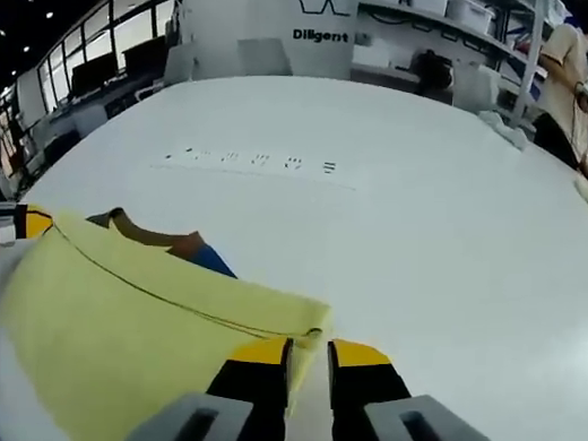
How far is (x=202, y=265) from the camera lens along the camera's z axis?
16.9cm

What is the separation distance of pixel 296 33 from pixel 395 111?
2.09 m

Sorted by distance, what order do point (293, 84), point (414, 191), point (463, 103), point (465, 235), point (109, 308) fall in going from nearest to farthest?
1. point (109, 308)
2. point (465, 235)
3. point (414, 191)
4. point (293, 84)
5. point (463, 103)

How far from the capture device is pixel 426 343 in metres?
0.13

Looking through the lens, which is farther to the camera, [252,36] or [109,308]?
[252,36]

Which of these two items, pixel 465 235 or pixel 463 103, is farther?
pixel 463 103

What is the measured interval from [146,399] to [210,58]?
2.66 meters

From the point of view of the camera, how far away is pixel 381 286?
16.1 cm

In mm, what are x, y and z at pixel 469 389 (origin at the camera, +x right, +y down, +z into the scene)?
(117, 113, 95)

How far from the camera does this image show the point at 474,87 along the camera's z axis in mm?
997

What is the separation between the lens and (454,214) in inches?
8.58

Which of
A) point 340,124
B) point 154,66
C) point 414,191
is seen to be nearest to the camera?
point 414,191

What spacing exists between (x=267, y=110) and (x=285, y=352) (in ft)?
1.43

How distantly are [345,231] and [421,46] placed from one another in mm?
2479

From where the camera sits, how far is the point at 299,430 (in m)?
0.09

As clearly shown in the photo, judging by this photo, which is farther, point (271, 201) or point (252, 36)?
point (252, 36)

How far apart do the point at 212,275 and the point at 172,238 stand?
6.0cm

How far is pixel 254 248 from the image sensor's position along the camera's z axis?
0.19 meters

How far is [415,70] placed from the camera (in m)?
1.46

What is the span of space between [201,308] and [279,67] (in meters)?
1.92

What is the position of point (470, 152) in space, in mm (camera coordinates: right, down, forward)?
(331, -134, 345)

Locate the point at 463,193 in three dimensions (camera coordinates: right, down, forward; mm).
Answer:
(214, -36, 246)

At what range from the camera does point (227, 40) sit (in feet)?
5.90
